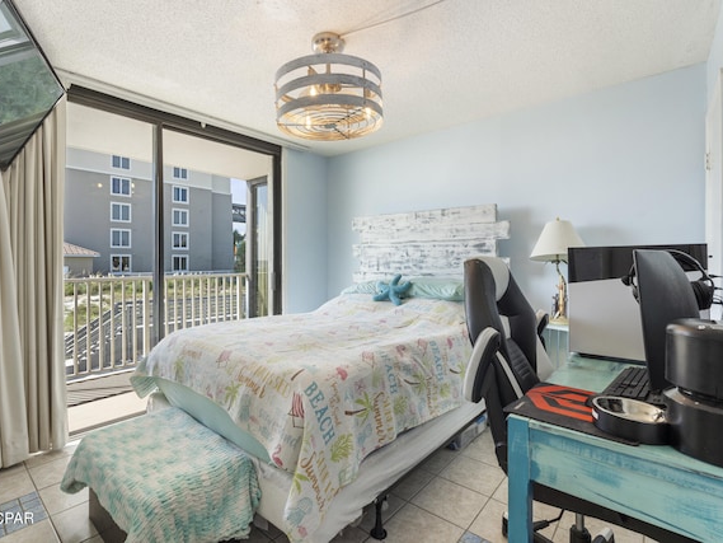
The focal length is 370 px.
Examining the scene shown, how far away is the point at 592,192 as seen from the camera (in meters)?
2.88

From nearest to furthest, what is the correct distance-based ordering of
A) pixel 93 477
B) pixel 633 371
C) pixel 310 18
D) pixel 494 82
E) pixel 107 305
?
pixel 633 371, pixel 93 477, pixel 310 18, pixel 494 82, pixel 107 305

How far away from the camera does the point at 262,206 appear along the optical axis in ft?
13.8

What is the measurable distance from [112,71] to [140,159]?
4.79 feet

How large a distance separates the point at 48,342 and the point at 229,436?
1.54 metres

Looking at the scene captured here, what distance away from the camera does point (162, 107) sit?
9.74 feet

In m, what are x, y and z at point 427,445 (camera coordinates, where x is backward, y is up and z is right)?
(-2.03, -0.93, 0.35)

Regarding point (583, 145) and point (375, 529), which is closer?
point (375, 529)

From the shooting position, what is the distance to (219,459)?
5.06 feet

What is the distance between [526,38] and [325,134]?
4.14ft

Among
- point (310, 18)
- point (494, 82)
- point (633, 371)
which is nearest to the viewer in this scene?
point (633, 371)

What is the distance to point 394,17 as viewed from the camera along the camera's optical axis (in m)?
1.94

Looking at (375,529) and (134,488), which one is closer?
(134,488)

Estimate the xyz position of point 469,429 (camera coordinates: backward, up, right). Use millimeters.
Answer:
(-2590, -1075, 733)

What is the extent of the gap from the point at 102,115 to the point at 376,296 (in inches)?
107

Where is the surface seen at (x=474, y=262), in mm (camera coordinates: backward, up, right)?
(-1432, 34, 424)

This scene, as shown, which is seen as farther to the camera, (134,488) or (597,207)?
(597,207)

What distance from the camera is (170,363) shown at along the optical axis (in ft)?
6.81

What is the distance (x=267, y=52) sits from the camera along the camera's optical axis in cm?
225

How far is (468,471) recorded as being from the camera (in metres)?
2.20

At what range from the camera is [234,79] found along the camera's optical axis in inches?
101

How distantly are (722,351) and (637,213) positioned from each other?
2556 mm

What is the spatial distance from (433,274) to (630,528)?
2.74 meters
